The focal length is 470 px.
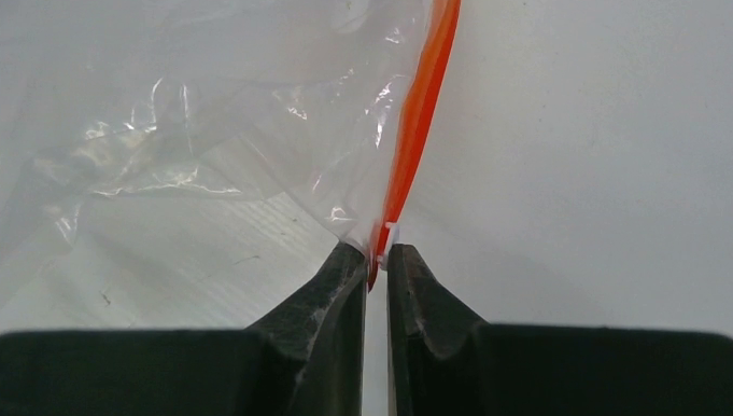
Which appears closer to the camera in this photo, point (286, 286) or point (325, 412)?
point (325, 412)

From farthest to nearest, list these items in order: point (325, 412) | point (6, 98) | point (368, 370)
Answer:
1. point (6, 98)
2. point (368, 370)
3. point (325, 412)

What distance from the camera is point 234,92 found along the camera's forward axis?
0.837 feet

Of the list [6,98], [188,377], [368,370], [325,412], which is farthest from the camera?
[6,98]

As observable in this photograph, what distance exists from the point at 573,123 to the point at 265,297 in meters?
0.192

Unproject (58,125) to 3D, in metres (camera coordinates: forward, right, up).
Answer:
(0.253, -0.165, 0.044)

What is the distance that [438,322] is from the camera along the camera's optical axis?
0.286 ft

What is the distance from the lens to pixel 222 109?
0.253m

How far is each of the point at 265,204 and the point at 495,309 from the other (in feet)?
0.426

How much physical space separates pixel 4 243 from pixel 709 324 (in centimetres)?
36.2

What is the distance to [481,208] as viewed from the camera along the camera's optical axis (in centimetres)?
24.5

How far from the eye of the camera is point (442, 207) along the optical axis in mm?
245

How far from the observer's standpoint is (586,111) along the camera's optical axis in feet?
0.847

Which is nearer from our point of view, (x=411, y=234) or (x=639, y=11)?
(x=411, y=234)

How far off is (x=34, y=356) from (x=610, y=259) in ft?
0.840

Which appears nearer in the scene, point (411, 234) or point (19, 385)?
point (19, 385)

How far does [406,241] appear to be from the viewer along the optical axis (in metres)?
0.242

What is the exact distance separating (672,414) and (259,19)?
10.97 inches

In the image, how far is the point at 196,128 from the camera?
0.823ft

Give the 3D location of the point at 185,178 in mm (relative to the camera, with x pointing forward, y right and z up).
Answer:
(246, -95, 16)

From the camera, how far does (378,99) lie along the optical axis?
0.254 m

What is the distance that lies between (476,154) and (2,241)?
9.74 inches

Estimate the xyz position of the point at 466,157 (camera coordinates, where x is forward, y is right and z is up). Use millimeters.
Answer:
(251, 55, 27)
